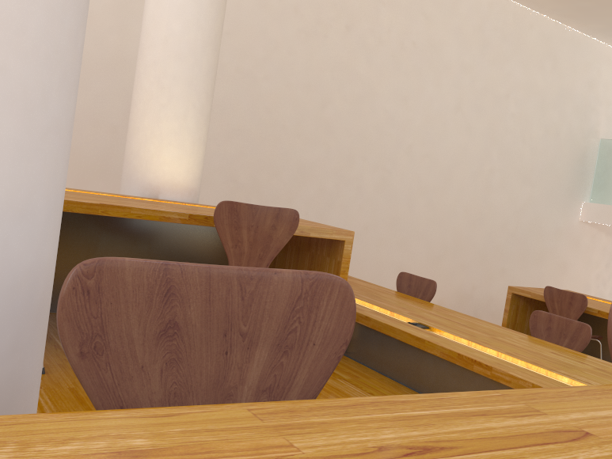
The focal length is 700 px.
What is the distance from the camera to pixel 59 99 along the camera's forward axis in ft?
3.02

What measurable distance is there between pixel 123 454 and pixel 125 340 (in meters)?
0.33

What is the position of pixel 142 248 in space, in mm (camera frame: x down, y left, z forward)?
(95, 837, 3636)

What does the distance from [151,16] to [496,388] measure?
8.31 feet

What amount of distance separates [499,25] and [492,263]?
2.48m

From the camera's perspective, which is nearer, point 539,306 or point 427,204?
point 539,306

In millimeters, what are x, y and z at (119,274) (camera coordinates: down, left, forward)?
(50, 209, 796)

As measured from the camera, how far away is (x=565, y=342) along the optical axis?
3553mm

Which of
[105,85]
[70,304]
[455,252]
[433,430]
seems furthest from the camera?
[455,252]

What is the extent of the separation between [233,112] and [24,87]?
4.96m

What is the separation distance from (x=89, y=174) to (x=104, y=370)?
15.4ft

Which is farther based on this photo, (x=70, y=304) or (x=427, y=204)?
(x=427, y=204)

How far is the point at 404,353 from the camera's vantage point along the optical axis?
307 cm

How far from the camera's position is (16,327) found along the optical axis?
907 millimetres

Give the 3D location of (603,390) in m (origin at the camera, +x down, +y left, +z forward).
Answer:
(0.20, -0.38, 0.88)

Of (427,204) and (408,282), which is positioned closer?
(408,282)

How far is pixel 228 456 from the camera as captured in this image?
0.51 meters

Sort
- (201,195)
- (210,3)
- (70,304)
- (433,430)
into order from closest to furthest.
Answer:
(433,430) → (70,304) → (210,3) → (201,195)

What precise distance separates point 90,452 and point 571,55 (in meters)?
8.16

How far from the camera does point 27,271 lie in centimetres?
91

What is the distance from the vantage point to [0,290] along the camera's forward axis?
871 millimetres

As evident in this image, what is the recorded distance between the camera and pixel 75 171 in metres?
5.18

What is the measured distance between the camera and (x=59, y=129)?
93cm
